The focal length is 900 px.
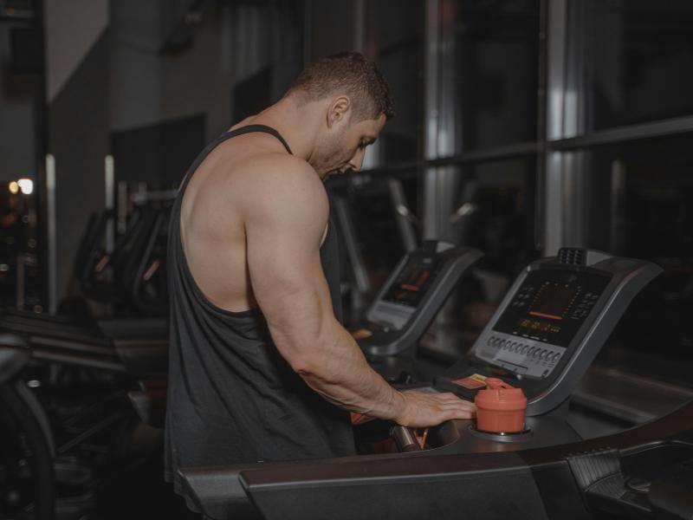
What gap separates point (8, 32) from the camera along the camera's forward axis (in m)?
7.61

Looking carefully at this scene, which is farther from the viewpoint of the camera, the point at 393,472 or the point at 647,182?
the point at 647,182

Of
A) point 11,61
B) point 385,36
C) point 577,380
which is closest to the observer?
point 577,380

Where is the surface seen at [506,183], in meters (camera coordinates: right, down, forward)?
(0.80, -0.38, 4.50)

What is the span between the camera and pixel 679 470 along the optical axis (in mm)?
1379

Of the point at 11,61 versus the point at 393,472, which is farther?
the point at 11,61

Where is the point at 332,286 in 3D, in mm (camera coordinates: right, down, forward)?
(-29, 53, 1812)

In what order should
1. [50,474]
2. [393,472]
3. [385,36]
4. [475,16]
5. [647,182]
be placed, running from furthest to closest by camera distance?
[385,36] > [475,16] > [647,182] > [50,474] > [393,472]

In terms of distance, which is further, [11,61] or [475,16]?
[11,61]

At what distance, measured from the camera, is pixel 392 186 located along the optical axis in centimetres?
515

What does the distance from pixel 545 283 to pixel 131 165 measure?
6722mm

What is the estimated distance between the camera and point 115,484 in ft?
12.1

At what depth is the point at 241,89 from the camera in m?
7.13

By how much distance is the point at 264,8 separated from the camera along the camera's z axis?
24.8 feet

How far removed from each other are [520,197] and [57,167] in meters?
4.70

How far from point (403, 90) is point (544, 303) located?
144 inches

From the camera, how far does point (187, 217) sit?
1795 millimetres

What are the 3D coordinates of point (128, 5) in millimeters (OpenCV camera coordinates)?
(-1996, -2329, 8273)

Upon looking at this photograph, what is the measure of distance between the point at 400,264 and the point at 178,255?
1.27 meters

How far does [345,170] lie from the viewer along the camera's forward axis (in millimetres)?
2043

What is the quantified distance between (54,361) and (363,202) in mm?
2804

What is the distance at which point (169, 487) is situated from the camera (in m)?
3.98

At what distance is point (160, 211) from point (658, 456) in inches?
155
